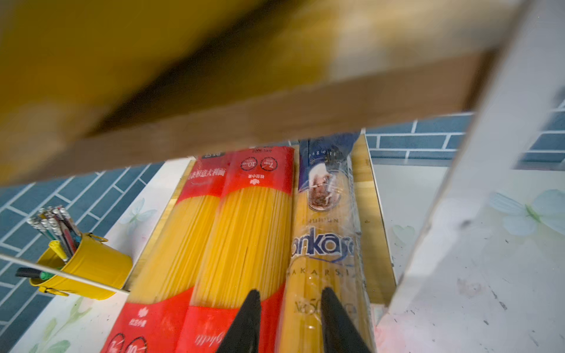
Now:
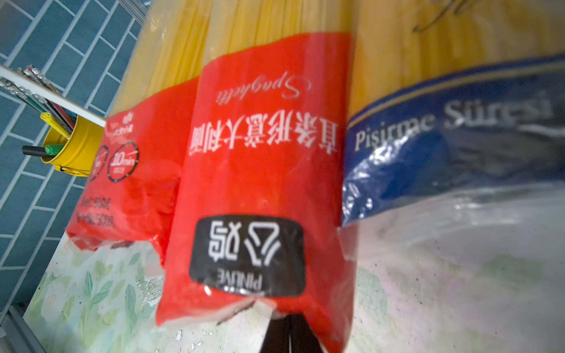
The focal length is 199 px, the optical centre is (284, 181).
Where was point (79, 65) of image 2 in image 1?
[92, 178]
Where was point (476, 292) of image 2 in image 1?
out of view
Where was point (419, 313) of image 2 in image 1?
out of view
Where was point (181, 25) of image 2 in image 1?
[192, 239]
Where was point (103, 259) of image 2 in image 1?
out of view
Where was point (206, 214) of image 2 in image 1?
out of view
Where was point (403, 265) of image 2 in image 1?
out of view
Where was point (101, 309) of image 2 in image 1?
out of view
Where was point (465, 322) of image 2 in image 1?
out of view
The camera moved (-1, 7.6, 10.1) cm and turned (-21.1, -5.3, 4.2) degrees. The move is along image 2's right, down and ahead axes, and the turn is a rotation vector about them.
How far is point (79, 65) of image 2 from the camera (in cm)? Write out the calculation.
Same point in image 1: (92, 178)
Lens distortion: small, but non-square pixels can throw off triangulation
Depth: about 46.5 cm
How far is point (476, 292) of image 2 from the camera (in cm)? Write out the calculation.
Same point in image 1: out of view, so can't triangulate
Depth: about 17.8 cm
